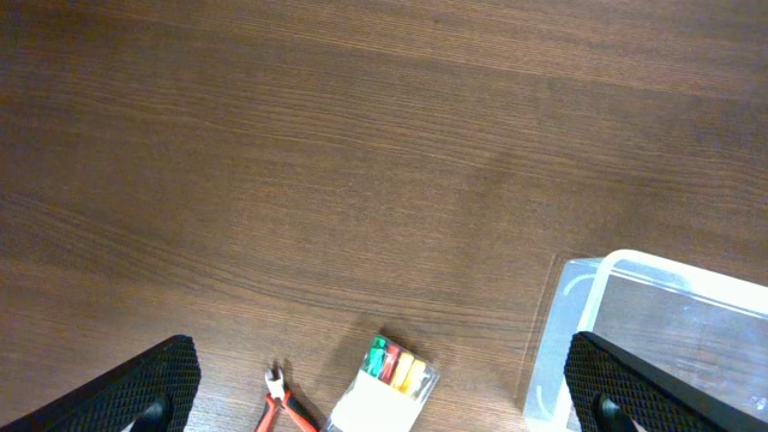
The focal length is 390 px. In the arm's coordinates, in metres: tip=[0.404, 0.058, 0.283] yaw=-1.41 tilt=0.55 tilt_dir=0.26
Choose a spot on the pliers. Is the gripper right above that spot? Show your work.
Pliers: pixel (279, 397)
Where the gripper would land: (399, 278)
Gap right in the image ≈ -0.115 m
Gap up in the image ≈ -0.116 m
Image right, in the arm's axes = (cos(yaw), sin(yaw)) = (cos(-1.41), sin(-1.41)) = (0.160, -0.987)
Image up, in the arm's axes = (-sin(yaw), cos(yaw)) = (0.987, 0.160)
Move = gap right × image right + gap up × image up = -0.115 × (0.160, -0.987) + (-0.116) × (0.987, 0.160) = (-0.133, 0.095) m
New position = tip + move = (0.404, 0.058) + (-0.133, 0.095) = (0.271, 0.153) m
Distance to move = √((-0.133)² + 0.095²) = 0.163 m
Lined up (within 0.02 m)? 0.163 ≥ 0.02, so no
